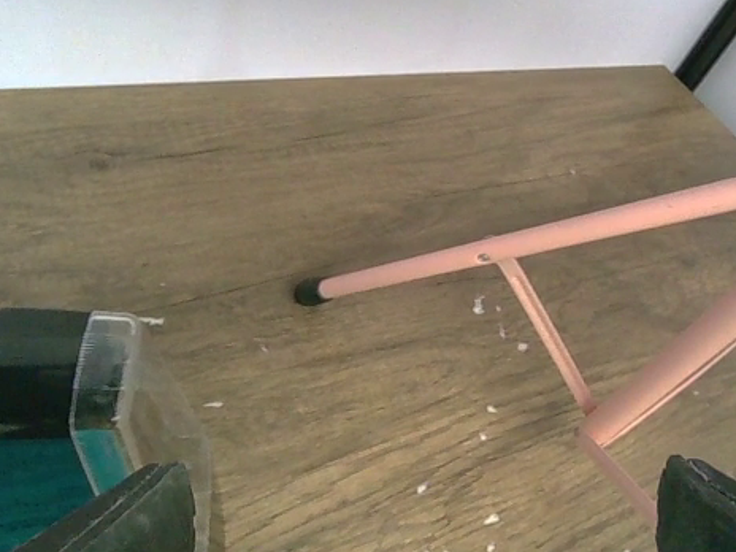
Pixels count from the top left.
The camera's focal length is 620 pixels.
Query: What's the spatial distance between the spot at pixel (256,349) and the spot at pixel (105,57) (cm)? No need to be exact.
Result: 28
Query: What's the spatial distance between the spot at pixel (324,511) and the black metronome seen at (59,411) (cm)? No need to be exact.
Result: 23
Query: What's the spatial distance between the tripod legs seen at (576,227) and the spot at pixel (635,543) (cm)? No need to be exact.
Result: 23
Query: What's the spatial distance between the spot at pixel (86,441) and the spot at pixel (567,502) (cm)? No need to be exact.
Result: 32
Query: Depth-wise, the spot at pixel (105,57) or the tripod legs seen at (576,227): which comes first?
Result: tripod legs seen at (576,227)
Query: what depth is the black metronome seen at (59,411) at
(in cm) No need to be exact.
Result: 16
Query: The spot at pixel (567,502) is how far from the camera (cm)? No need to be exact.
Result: 39
